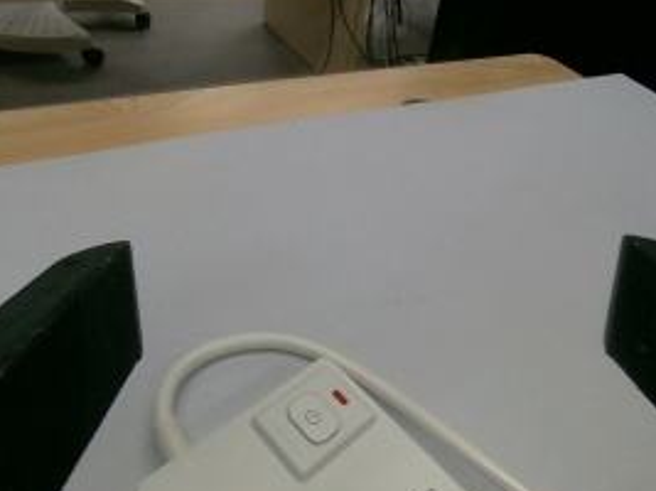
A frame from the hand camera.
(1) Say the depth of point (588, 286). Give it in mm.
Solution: 307 mm
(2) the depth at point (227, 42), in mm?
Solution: 1892 mm
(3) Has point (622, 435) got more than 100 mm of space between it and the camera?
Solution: Yes
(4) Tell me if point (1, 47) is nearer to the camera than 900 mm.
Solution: No
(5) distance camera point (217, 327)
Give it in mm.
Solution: 241 mm
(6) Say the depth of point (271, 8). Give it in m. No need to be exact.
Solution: 2.00 m
